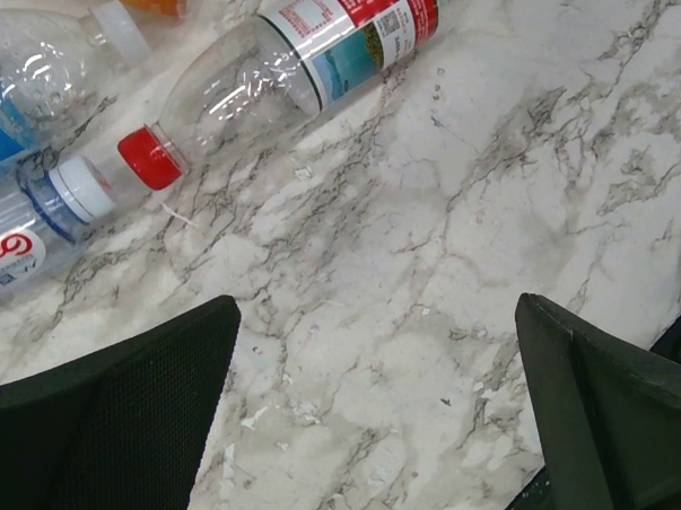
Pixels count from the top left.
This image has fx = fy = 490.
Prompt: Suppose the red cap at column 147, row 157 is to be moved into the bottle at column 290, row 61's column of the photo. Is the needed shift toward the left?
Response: no

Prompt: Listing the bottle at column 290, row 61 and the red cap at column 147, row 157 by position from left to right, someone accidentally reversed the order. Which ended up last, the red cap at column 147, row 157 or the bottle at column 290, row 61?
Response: the red cap

